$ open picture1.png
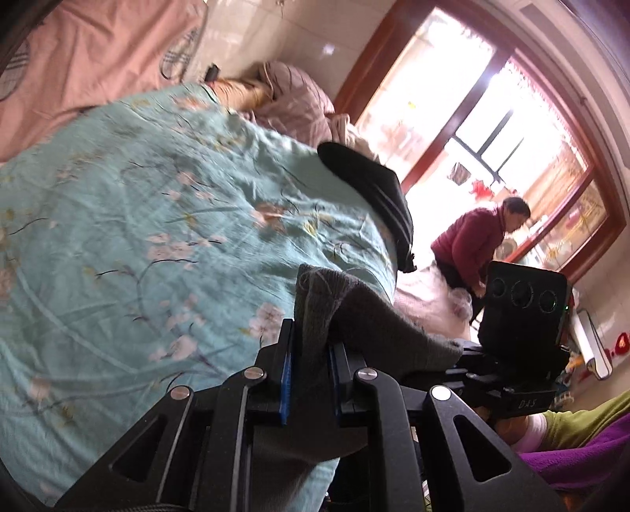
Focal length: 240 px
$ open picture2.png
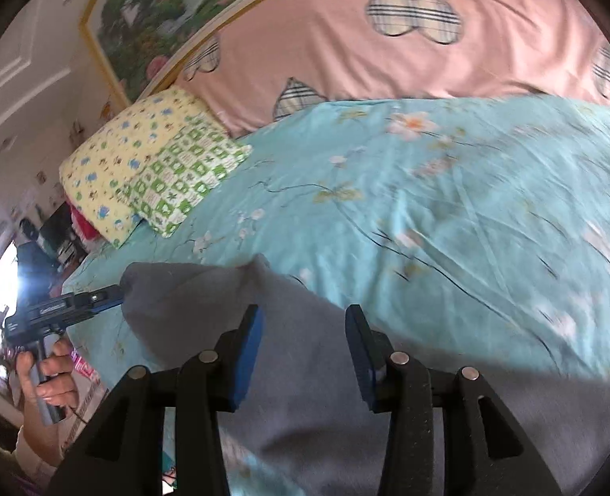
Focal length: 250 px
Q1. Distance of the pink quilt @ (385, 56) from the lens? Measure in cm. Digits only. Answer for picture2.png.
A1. 40

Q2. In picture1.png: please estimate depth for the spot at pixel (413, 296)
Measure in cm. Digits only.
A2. 106

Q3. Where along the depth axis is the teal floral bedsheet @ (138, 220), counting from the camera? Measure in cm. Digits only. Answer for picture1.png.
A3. 24

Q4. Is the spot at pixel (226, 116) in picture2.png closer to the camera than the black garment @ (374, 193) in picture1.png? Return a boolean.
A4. False

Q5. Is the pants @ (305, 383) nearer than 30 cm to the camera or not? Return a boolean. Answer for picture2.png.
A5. True

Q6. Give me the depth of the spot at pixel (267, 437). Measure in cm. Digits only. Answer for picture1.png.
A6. 11

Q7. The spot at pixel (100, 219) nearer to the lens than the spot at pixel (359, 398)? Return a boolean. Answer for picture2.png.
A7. False

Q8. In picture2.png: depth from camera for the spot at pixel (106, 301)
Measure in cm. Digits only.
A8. 21

